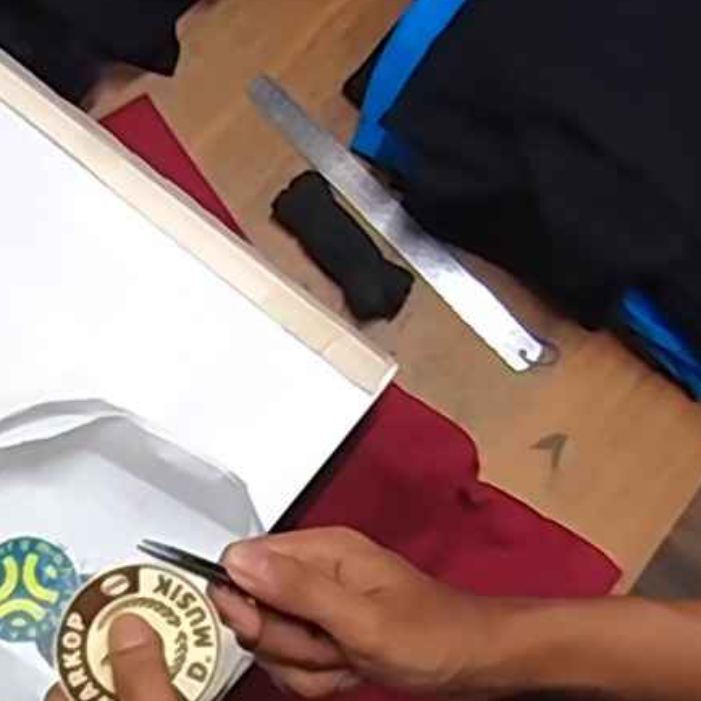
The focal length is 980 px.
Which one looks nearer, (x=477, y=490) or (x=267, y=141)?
(x=477, y=490)

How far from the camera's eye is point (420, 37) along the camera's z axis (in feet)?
2.606

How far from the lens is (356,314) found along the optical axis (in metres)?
0.791

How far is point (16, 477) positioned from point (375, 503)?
0.240m

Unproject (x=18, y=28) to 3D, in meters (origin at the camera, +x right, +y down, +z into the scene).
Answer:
(-0.264, -0.255, 0.801)

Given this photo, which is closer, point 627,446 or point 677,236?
point 677,236

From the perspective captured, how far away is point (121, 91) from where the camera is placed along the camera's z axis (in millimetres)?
831

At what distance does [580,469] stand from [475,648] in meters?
0.394

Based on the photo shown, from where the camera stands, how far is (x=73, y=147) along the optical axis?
0.619 metres

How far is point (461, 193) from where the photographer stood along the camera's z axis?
0.764 m

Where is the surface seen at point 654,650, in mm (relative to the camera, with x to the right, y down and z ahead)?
(131, 129, 420)

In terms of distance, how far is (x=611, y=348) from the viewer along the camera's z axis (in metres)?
0.804

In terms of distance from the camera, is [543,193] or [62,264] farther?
[543,193]

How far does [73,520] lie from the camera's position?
54.8cm

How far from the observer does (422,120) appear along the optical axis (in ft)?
2.472

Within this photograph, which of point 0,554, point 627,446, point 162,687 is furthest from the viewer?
point 627,446

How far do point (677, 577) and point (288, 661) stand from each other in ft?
4.214

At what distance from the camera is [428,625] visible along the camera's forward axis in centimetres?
40.2

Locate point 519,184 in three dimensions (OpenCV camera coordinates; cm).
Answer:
(12.0, -11.7, 73.2)

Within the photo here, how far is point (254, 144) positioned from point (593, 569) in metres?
0.431

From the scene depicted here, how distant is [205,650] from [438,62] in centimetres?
52.8

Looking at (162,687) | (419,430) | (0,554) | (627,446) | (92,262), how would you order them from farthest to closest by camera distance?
(627,446) > (419,430) > (92,262) > (0,554) > (162,687)

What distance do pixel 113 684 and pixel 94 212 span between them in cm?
32.1
